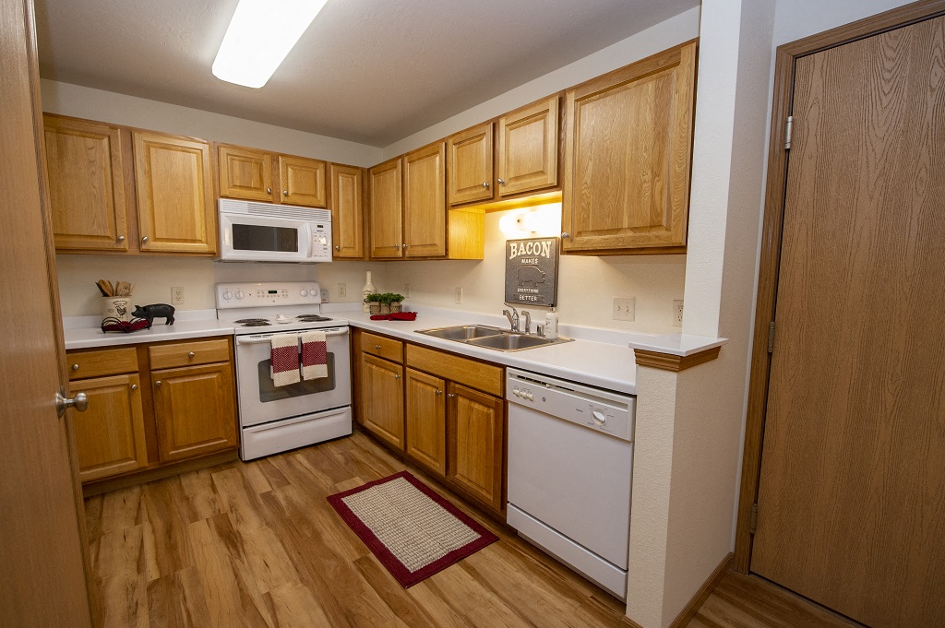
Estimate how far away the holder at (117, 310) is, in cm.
268.4
